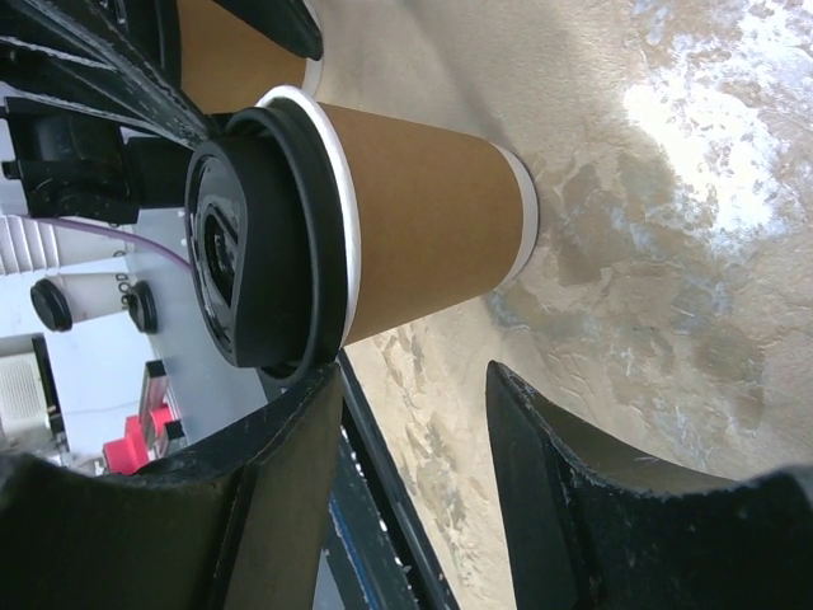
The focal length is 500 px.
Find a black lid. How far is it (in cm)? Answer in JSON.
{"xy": [48, 301], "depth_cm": 78.0}
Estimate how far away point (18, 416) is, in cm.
204.3
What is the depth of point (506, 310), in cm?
21.7
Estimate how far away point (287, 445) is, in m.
0.089
